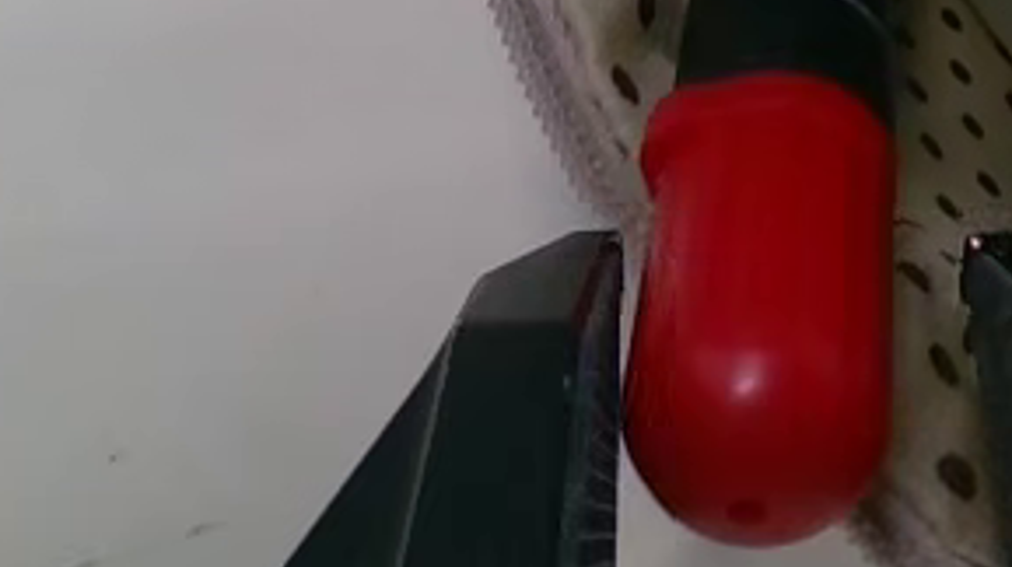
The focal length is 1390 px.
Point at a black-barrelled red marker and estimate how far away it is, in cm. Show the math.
Location: (768, 152)
Opposite edges: (650, 122), (895, 129)
Span in the image = √((895 - 650)² + (129 - 122)²) = 245 px
Real span ≈ 1.9 cm
Depth = focal length × real span / span in the image = 1390 × 1.9 / 245 = 10.8 cm
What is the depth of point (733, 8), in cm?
11.4
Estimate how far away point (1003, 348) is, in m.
0.093
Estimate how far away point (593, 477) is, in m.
0.078
